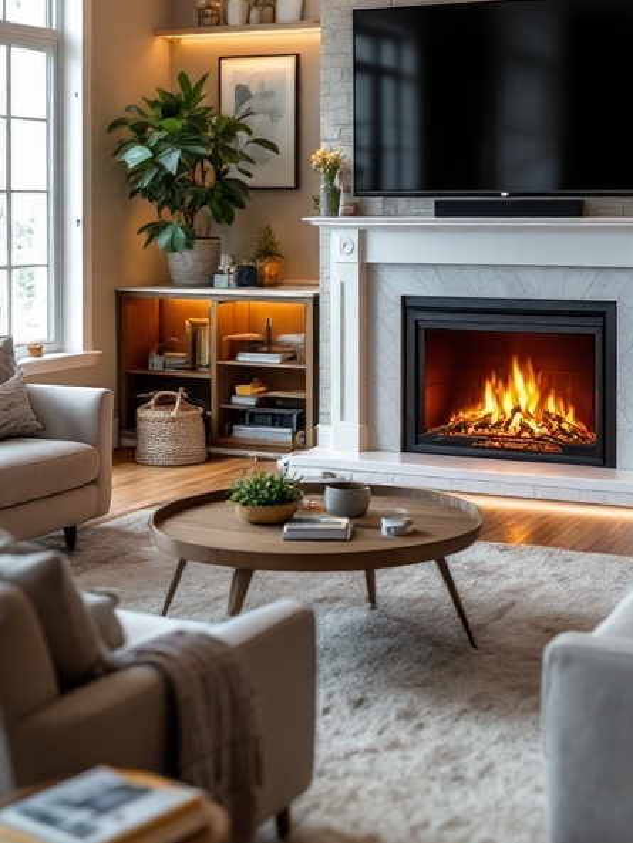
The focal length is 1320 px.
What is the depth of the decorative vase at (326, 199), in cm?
669.9
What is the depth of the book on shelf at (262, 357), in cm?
703.1
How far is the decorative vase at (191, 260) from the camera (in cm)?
726.2
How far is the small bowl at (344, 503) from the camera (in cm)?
403.5
